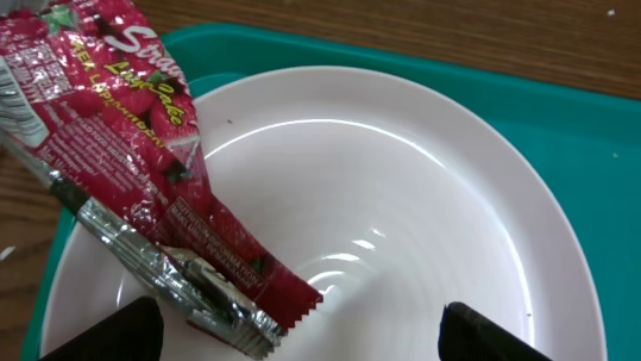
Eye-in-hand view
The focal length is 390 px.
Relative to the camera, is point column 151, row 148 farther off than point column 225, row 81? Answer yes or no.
no

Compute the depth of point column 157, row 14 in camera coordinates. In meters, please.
The depth of point column 157, row 14 is 0.168 meters.

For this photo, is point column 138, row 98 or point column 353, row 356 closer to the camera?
Of point column 138, row 98 and point column 353, row 356, the shallower in depth is point column 138, row 98.

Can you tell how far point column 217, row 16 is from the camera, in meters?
From the viewpoint of this photo, point column 217, row 16 is 0.173 meters away.

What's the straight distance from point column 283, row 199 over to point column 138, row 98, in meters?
The distance of point column 283, row 199 from point column 138, row 98 is about 0.063 meters.

